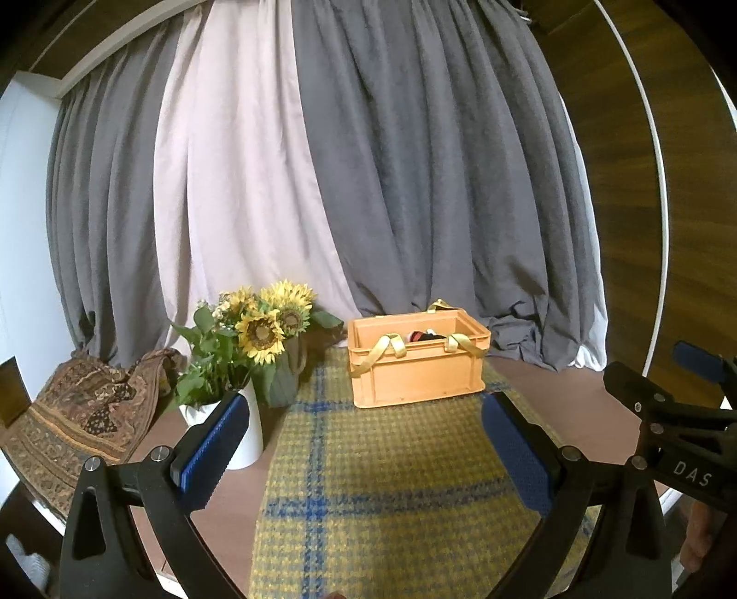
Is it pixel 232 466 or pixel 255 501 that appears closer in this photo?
pixel 255 501

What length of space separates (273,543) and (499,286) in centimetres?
75.3

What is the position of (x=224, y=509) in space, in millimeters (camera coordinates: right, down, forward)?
(-214, 298, 312)

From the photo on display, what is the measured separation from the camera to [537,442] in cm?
6.8

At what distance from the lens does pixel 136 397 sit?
0.518 metres

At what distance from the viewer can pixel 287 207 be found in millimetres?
614

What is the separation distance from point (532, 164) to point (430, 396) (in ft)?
1.965

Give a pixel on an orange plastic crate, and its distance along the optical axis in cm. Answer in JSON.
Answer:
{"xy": [417, 376], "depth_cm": 55.5}

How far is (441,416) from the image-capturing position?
0.518m

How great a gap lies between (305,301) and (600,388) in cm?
73.6

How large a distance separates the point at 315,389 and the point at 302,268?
0.954 ft

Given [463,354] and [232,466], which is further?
[463,354]

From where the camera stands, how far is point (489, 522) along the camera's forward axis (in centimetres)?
26.8

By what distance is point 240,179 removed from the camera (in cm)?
58.3

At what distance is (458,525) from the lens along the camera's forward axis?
0.906ft

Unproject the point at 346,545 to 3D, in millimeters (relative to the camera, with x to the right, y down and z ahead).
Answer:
(-24, 292, 266)

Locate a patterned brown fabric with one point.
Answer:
(78, 415)

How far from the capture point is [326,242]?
28.40 inches

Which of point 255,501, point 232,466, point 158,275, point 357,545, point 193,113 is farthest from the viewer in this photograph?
point 158,275
